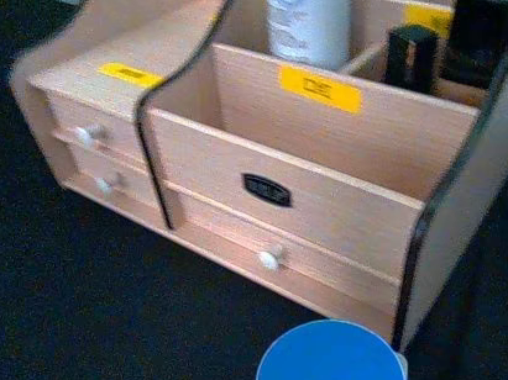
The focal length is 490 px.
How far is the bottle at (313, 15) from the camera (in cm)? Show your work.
True span ≈ 4.3 cm
Edge pixels: (268, 15), (350, 15)
Apparent span = 350 − 268 = 82 px
Depth = focal length × true span / apparent span = 490 × 4.3 / 82 = 25.7 cm
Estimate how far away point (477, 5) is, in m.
0.210
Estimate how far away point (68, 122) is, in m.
0.320
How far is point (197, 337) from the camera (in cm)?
26.6
